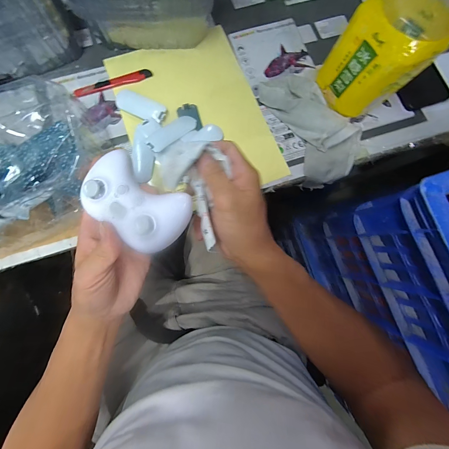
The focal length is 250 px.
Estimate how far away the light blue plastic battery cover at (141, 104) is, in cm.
38.9
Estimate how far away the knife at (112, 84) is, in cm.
40.0
